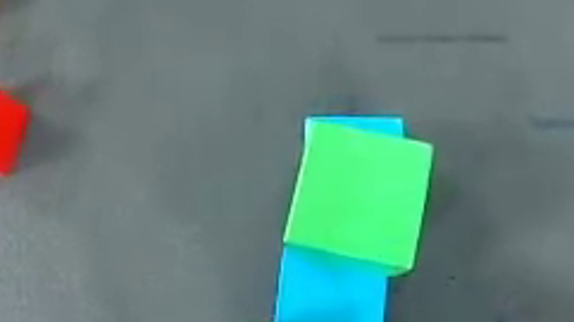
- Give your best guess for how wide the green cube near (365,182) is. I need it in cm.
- 2.9 centimetres
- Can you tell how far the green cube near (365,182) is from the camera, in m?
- 0.114 metres
